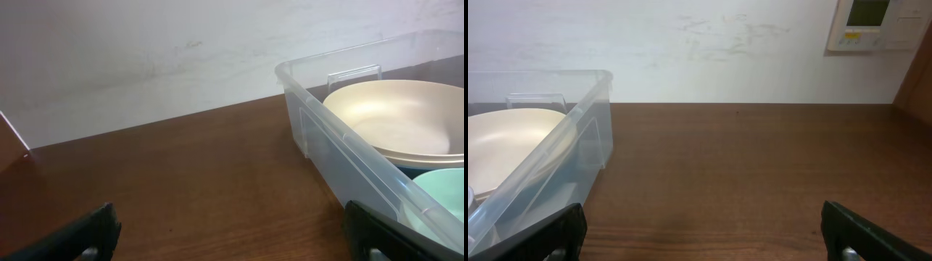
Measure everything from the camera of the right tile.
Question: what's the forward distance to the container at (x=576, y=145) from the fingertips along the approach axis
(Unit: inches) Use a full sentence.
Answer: The forward distance from the fingertips along the gripper's axis to the container at (x=576, y=145) is 7.0 inches.

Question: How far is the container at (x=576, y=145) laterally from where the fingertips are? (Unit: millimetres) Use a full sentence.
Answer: Measured left/right from the fingertips, the container at (x=576, y=145) sits 147 millimetres left.

